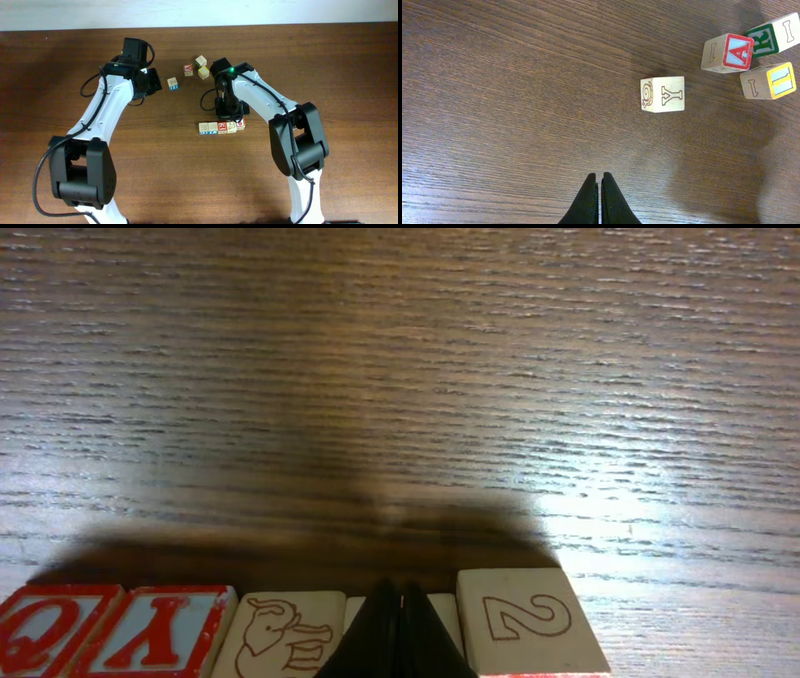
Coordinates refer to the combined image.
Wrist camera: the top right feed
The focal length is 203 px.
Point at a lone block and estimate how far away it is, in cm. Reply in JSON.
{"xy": [662, 93], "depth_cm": 17.5}
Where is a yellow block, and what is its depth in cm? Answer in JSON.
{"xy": [771, 81], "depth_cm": 19.4}
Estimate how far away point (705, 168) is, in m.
0.226
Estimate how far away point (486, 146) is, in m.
0.182
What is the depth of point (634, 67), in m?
0.200
